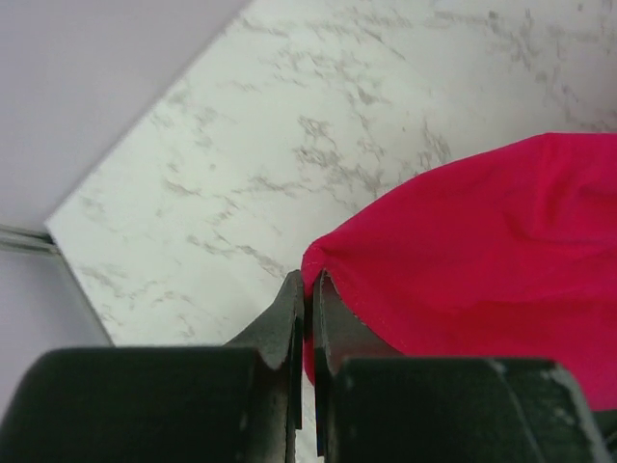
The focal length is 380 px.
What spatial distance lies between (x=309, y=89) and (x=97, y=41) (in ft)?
0.956

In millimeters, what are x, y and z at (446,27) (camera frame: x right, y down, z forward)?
(176, -272, 496)

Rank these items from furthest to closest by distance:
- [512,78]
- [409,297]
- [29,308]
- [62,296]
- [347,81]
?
[62,296]
[29,308]
[347,81]
[512,78]
[409,297]

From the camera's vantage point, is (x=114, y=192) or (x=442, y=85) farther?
(x=114, y=192)

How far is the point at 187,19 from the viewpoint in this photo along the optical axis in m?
0.561

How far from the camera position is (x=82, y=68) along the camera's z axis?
512 millimetres

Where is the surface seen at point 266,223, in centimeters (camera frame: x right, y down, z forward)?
(-6.5, -1.3, 52.3)

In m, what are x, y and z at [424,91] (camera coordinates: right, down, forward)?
(0.144, -0.184, 0.489)

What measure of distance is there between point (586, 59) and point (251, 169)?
43.8 centimetres

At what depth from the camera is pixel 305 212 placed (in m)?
0.508

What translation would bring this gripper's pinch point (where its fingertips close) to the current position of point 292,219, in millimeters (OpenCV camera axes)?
(-27, -37, 363)

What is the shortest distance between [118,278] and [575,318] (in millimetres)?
583

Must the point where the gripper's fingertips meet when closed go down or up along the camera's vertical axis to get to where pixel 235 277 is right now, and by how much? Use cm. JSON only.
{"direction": "down", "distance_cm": 4.3}

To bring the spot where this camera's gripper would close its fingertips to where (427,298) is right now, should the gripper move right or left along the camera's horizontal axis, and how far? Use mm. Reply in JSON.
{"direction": "right", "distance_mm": 87}

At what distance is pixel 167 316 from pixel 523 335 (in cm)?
45.5

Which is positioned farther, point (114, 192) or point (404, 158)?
point (114, 192)

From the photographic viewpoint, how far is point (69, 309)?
61.9 centimetres

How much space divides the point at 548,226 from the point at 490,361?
10.90 inches

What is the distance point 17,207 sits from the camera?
599 millimetres

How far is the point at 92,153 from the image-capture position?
2.026 feet

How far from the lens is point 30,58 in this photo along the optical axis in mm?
465

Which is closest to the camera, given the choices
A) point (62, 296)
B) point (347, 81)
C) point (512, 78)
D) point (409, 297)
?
point (409, 297)

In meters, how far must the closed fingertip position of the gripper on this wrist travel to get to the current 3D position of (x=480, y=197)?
0.170

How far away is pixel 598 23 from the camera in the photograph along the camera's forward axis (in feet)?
1.447

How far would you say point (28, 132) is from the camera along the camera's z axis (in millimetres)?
527

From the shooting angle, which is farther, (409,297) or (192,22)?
(192,22)

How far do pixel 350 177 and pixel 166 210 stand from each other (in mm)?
288
